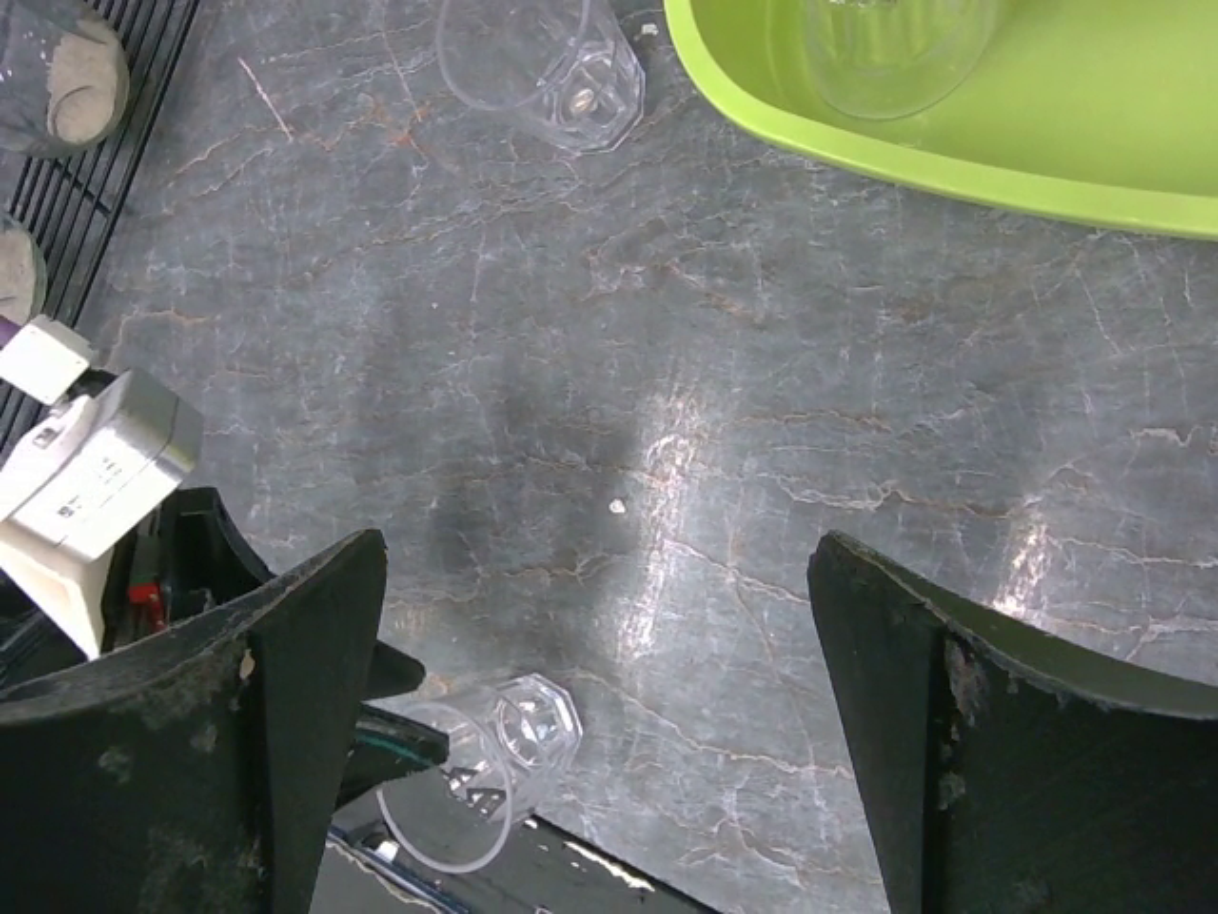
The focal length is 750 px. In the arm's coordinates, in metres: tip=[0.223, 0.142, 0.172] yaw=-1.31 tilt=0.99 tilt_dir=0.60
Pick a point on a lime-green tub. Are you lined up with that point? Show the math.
Lime-green tub: pixel (1085, 115)
Where the gripper would land, going straight down: (778, 513)
Gap right in the image ≈ 0.106 m
Gap up in the image ≈ 0.133 m
Image right, in the arm's axes = (cos(yaw), sin(yaw)) = (cos(-1.31), sin(-1.31)) = (0.258, -0.966)
Image up, in the arm's axes = (-sin(yaw), cos(yaw)) = (0.966, 0.258)
Move = gap right × image right + gap up × image up = 0.106 × (0.258, -0.966) + 0.133 × (0.966, 0.258) = (0.156, -0.068) m
Goal = tip + move = (0.223, 0.142) + (0.156, -0.068) = (0.379, 0.074) m
Length of the move = √(0.156² + (-0.068)²) = 0.170 m
Lined up (within 0.02 m)? 0.170 ≥ 0.02, so no
